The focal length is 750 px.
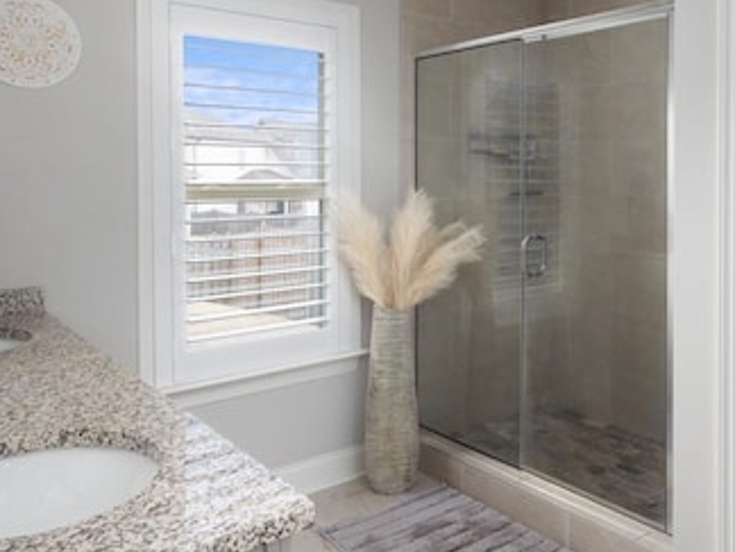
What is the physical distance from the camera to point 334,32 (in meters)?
3.25

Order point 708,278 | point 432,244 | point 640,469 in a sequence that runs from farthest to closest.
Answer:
point 432,244, point 640,469, point 708,278

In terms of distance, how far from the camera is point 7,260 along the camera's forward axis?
271cm

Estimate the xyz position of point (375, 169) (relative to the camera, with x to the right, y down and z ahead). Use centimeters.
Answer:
(5, -48, 341)

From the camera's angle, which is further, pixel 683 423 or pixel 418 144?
pixel 418 144

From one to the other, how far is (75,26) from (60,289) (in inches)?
35.1

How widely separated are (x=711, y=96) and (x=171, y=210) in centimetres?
196

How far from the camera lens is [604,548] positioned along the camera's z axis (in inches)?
97.9

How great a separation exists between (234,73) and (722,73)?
1.86m

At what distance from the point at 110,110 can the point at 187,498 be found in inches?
80.2

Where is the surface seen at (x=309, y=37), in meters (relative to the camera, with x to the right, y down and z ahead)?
(-0.22, -0.98, 3.19)

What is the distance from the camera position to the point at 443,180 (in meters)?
3.43

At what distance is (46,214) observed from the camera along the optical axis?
2.75 m

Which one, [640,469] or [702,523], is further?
[640,469]

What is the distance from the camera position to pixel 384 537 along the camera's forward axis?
9.32 feet

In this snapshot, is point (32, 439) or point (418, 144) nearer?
point (32, 439)

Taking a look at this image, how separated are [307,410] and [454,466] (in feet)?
2.24

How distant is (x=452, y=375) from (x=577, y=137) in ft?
4.09

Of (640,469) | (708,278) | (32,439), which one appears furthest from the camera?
(640,469)

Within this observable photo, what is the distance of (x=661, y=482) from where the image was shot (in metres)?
2.51

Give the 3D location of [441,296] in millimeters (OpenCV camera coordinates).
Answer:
(355, 97, 3520)

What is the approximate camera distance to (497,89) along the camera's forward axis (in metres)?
3.17

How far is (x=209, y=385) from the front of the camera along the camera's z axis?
10.1 ft
